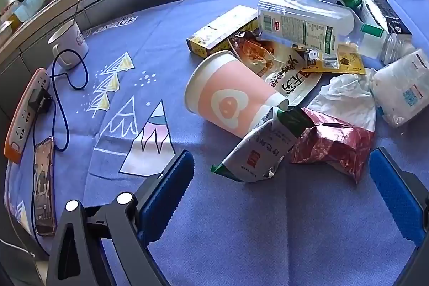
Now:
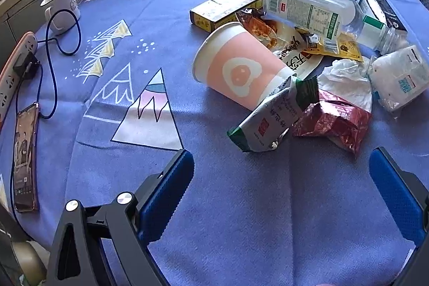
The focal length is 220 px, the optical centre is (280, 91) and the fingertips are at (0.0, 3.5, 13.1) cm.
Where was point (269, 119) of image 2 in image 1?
[259, 150]
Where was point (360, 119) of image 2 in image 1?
[359, 141]
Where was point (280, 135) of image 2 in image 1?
[275, 163]
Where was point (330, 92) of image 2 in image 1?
[328, 113]
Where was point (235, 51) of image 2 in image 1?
[221, 82]
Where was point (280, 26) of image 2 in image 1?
[276, 46]
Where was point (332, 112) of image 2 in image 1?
[329, 137]
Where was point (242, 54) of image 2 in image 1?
[228, 85]
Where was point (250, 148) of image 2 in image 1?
[242, 179]
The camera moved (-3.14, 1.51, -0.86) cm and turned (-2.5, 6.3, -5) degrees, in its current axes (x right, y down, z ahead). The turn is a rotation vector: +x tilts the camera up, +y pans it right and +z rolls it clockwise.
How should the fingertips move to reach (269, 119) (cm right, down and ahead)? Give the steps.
Same point in image 1: (259, 150)
Lens distortion: small
With the camera's turn undone = (259, 150) rotated by (2.5, -6.3, 5) degrees = (230, 138)
Shift in x = 230 - 269 = -39 px
Pixels from centre = 230 - 280 = -50 px
Depth = (focal length * move right - pixels from centre * move ahead) / shift = (220 * (-3.14) - (-50) * (-0.86)) / (-39) = (-690.8 - 43) / (-39) = -733.8 / (-39) = 18.8 cm
Right of the camera = (x - centre x) * depth / focal length = (269 - 280) * 18.8 / 220 = -0.9 cm
Down from the camera = (y - centre y) * depth / focal length = (119 - 91) * 18.8 / 220 = 2.4 cm
From the fingertips = (right, down, depth) - fingertips = (-0.9, 2.4, 18.8) - (0.0, 3.5, 13.1) = (-0.9, -1.1, 5.7) cm
Between the fingers? no
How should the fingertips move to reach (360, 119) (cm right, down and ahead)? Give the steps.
Same point in image 1: (359, 141)
Lens distortion: small
With the camera's turn undone = (359, 141) rotated by (2.5, -6.3, 5) degrees = (328, 135)
Shift in x = 328 - 360 = -32 px
Pixels from centre = 328 - 280 = 48 px
Depth = (focal length * move right - pixels from centre * move ahead) / shift = (220 * (-3.14) - 48 * (-0.86)) / (-32) = (-690.8 - (-41.28)) / (-32) = -649.52 / (-32) = 20.3 cm
Right of the camera: about 7.7 cm
Down from the camera: about 2.7 cm
From the fingertips = (right, down, depth) - fingertips = (7.7, 2.7, 20.3) - (0.0, 3.5, 13.1) = (7.7, -0.8, 7.2) cm
Between the fingers? no
